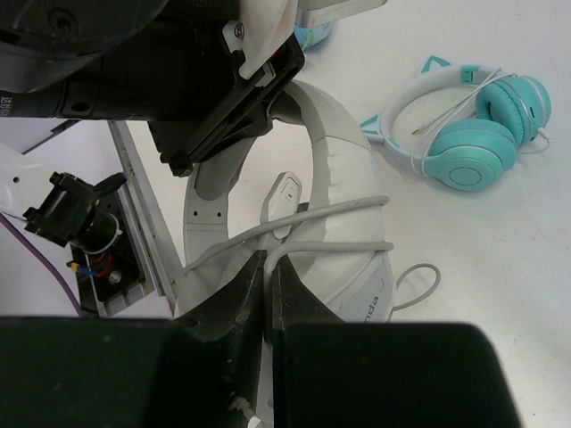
From the camera's point of view, which is nearer: pixel <415, 144> or pixel <221, 296>?
Answer: pixel <221, 296>
I want to know how far pixel <238, 223> is from the camera. [centimetres] Number only.
Answer: 48.5
Depth to pixel <464, 194>, please. [centimetres] Number only.
Answer: 42.0
which one is more distant pixel <444, 200> or pixel <310, 392>
Answer: pixel <444, 200>
